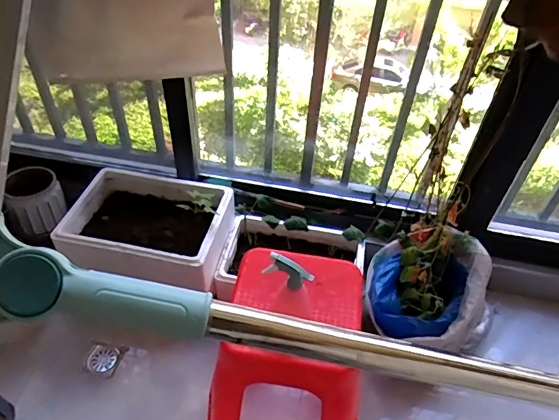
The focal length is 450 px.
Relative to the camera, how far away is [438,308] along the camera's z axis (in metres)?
1.307

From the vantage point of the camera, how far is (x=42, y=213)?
159.9cm

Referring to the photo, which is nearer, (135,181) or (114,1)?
(114,1)

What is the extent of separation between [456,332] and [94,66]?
3.809ft

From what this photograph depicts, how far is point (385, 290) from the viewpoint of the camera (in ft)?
4.355

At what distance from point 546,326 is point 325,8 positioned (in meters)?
1.322

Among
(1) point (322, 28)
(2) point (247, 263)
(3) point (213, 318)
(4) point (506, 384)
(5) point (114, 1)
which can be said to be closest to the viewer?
(3) point (213, 318)

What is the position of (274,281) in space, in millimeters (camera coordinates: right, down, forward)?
(-11, 168, 1060)

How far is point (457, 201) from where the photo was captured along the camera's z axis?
3.506 feet

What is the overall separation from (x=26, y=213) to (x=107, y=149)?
36.6cm

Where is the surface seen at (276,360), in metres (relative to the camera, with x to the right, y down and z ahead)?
(-0.005, 0.310, 0.926)

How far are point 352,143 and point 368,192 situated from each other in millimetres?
184

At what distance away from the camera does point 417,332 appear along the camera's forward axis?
1274 mm

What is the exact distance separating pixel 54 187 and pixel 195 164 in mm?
502

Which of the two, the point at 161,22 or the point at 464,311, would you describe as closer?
the point at 161,22

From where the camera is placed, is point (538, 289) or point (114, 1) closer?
point (114, 1)

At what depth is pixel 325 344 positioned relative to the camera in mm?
264

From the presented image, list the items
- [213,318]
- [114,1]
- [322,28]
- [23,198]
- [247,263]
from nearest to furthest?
[213,318]
[114,1]
[247,263]
[322,28]
[23,198]

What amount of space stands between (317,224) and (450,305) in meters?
0.513

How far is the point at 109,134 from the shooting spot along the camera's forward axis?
1.717 meters

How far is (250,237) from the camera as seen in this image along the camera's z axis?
161.3 centimetres

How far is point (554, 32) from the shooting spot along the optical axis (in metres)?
0.935

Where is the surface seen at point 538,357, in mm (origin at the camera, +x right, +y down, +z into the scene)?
(875, 498, 1524)
